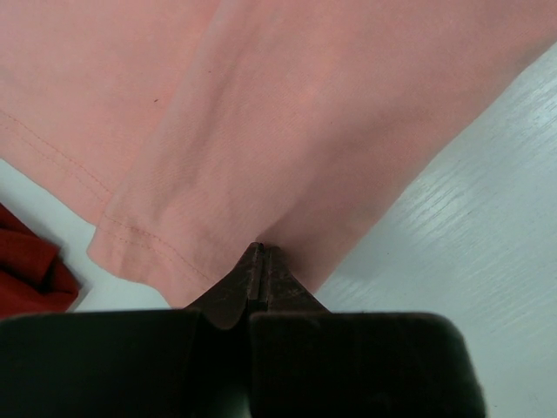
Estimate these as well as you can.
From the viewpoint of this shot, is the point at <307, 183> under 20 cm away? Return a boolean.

true

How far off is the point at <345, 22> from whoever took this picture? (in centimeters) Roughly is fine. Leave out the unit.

11

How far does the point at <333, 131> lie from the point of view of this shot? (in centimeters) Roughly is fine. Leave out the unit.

12

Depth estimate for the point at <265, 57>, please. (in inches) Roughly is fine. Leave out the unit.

5

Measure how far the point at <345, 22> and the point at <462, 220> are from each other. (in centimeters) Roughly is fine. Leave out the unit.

8

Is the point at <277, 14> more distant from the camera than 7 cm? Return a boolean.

true

